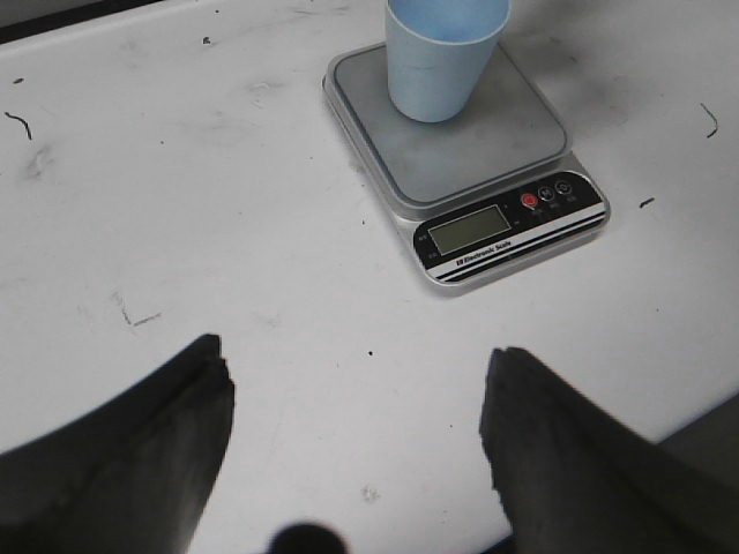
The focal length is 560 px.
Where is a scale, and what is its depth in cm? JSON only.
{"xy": [486, 191], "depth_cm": 38.7}
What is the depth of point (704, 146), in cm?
45.6
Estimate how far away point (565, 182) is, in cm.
40.5
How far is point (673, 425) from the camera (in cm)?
34.9
